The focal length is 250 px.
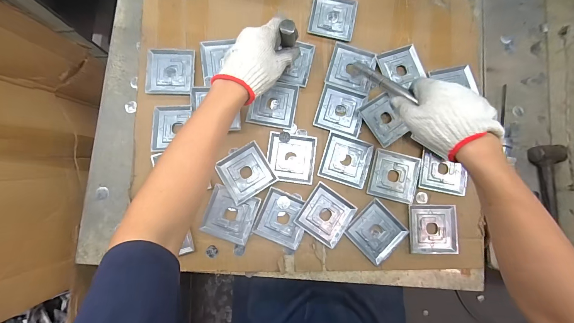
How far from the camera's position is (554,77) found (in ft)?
1.669

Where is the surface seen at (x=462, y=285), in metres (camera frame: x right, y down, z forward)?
(0.328, 0.232, 0.465)

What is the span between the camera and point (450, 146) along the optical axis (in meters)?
0.301

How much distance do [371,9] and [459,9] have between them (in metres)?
0.191

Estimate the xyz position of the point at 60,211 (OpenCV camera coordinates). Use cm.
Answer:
(-46.9, 10.3, 51.4)

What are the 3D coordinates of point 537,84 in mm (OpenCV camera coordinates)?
(529, -163, 525)

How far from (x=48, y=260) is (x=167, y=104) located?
0.386 meters

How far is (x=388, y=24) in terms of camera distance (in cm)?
51.9

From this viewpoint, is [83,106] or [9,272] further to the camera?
[83,106]

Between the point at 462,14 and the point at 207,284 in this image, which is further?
the point at 207,284

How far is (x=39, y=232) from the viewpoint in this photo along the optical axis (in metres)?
0.476

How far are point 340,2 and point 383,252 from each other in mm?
503

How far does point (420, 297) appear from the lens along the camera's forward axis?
114.2cm

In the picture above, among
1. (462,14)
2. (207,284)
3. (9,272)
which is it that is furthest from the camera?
(207,284)

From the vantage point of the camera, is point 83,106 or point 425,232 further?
point 83,106

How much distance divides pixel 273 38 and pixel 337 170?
25.3cm

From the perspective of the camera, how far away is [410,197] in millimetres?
469

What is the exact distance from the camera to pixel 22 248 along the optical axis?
0.449 m

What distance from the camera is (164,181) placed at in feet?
0.897

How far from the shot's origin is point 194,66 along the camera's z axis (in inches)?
19.15

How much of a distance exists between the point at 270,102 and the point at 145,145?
9.90 inches

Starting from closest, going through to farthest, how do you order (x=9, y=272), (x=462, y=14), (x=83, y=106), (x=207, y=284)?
(x=9, y=272) < (x=462, y=14) < (x=83, y=106) < (x=207, y=284)

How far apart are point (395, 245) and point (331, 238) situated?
4.69 inches
